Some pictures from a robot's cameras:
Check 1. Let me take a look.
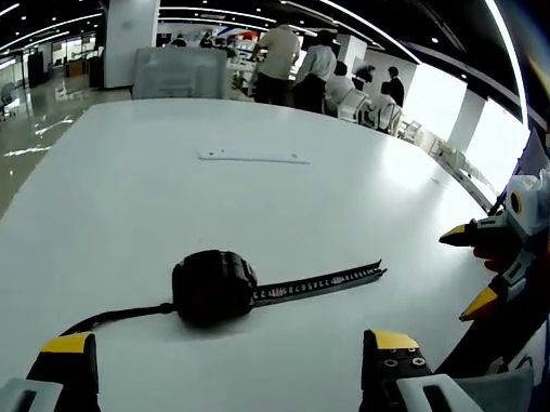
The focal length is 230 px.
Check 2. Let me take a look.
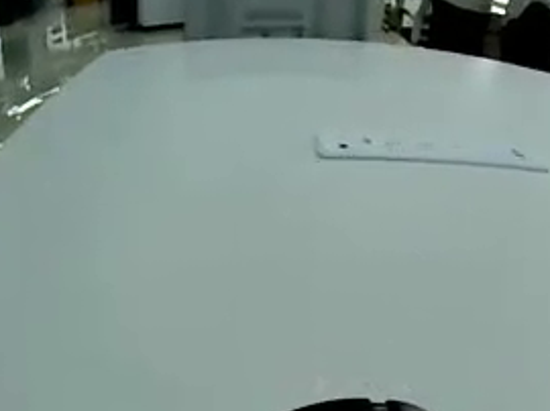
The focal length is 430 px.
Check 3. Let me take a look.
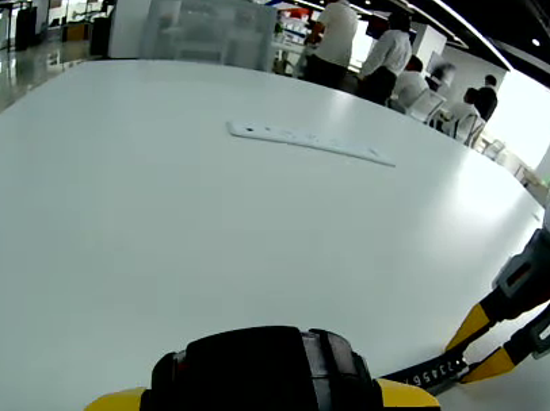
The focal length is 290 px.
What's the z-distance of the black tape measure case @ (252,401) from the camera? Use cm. Its depth is about 6.2 cm.
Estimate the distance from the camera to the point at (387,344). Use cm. That's 18.2 cm.
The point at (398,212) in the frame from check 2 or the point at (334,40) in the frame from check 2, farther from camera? The point at (334,40) in the frame from check 2, I'd say.
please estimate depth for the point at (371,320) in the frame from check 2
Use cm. Roughly 26.9 cm.
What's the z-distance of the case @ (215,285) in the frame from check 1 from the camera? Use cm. Maybe 19.4 cm.
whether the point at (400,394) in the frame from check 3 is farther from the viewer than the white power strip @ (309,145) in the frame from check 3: no
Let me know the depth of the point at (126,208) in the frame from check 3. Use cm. Around 22.1 cm.
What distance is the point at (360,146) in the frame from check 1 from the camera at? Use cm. Somewhere near 92.4 cm.
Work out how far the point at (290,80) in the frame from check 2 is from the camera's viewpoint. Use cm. The depth is 66.7 cm.
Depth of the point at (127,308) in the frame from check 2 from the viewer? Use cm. Its depth is about 28.1 cm.
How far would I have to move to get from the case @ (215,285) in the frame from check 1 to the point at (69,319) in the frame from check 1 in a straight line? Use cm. I get 19.1 cm.
